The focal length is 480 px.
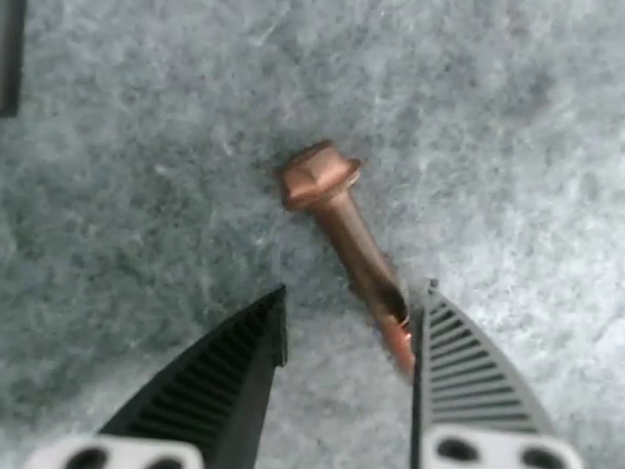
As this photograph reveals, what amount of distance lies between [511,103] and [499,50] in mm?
14

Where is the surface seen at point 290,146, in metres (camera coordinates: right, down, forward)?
(-0.005, -0.021, 0.113)

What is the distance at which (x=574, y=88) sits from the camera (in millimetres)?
137

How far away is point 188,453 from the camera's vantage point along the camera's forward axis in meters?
0.073

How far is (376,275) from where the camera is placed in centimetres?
12.1

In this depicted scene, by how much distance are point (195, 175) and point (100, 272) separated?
30 mm

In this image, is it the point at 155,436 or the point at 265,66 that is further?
the point at 265,66

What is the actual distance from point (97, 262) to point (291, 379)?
0.179 ft

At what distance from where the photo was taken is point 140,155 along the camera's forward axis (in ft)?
0.339

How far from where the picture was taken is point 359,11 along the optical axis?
0.115m

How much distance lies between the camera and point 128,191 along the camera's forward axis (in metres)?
0.104

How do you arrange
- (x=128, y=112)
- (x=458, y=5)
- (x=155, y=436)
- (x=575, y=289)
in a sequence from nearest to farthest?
(x=155, y=436), (x=128, y=112), (x=458, y=5), (x=575, y=289)

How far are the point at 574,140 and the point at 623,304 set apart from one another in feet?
0.184

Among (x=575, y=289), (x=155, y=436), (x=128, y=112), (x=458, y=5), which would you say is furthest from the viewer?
(x=575, y=289)

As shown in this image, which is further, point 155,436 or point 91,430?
point 91,430

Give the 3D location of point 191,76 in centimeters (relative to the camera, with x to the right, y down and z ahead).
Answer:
(-2.7, -3.5, 10.4)

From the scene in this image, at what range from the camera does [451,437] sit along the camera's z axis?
0.268ft

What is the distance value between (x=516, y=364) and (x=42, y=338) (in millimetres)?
126

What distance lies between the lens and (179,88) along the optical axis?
10.4cm

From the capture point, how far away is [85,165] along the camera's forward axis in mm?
100

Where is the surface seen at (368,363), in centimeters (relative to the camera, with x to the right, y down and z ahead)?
(1.5, 3.4, 12.8)

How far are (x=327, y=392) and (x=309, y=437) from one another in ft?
0.042

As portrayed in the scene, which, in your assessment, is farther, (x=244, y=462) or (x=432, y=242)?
(x=432, y=242)
